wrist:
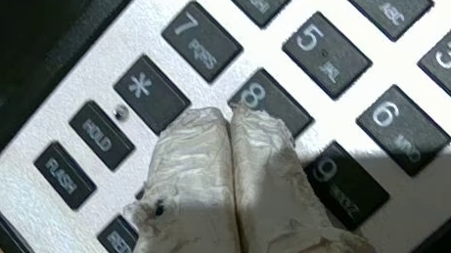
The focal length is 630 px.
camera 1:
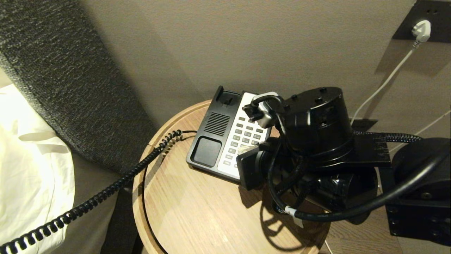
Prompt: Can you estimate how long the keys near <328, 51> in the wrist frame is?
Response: 0.6 inches

